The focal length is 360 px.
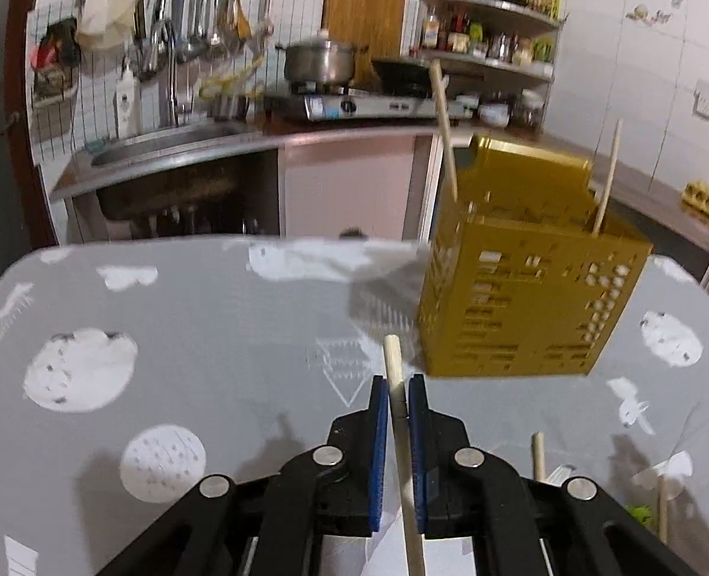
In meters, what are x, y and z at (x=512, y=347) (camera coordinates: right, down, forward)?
(0.116, 0.044, 0.249)

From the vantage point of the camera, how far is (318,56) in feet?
3.291

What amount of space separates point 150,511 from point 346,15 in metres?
1.731

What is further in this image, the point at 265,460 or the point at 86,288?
the point at 86,288

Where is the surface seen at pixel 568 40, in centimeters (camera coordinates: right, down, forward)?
(105.2, -130.8, 130.9)

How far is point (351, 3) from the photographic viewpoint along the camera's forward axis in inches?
48.96

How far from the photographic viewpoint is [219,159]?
0.920 metres

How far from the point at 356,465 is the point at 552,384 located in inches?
9.69

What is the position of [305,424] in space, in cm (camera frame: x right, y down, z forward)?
(-3.3, 8.8, 22.3)

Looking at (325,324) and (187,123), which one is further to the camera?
(187,123)

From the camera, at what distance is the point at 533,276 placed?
0.212 meters

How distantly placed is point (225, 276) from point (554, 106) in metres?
1.929

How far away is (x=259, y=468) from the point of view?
7.65 inches

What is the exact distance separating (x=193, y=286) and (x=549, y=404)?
332 mm

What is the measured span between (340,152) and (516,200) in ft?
2.982

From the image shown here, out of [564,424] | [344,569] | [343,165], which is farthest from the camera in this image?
[343,165]

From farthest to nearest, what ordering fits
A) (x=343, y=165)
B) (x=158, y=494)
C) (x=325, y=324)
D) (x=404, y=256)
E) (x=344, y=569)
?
(x=343, y=165), (x=404, y=256), (x=325, y=324), (x=158, y=494), (x=344, y=569)

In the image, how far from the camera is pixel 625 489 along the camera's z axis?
0.170 m

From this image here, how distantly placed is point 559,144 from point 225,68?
1.447 metres

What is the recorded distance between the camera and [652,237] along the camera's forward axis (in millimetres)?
939

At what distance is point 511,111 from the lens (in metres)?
1.642

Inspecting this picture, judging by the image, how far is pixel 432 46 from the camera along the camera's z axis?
1.524 metres

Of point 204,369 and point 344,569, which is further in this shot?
point 204,369
